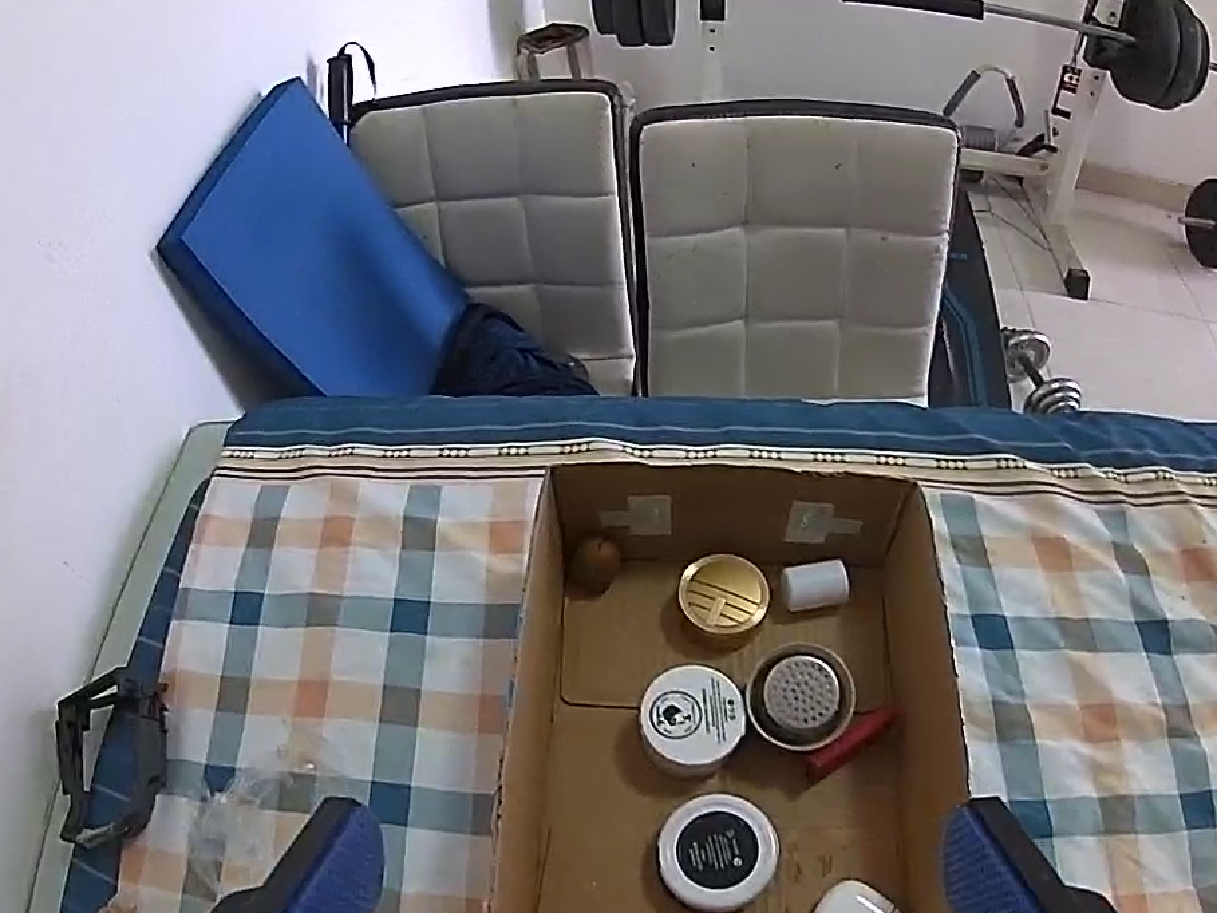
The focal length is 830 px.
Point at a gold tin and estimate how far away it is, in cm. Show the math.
Location: (722, 599)
Endpoints: (676, 595), (770, 595)
Span in pixels = 770 - 676 = 94 px
True span ≈ 6.8 cm
Depth = focal length · true span / span in pixels = 830 · 6.8 / 94 = 60.0 cm
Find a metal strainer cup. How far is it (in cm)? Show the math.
Location: (799, 695)
Endpoints: (749, 700), (856, 700)
Span in pixels = 856 - 749 = 107 px
True span ≈ 7.3 cm
Depth = focal length · true span / span in pixels = 830 · 7.3 / 107 = 56.6 cm
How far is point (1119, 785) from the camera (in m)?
0.534
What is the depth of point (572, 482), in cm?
57.3
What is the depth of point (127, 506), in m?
0.695
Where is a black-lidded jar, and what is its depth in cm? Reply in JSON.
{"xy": [719, 853], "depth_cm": 49.6}
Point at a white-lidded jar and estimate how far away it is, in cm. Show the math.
Location: (695, 719)
Endpoints: (639, 719), (747, 719)
Span in pixels = 747 - 639 = 108 px
True span ≈ 7.1 cm
Depth = focal length · true span / span in pixels = 830 · 7.1 / 108 = 54.6 cm
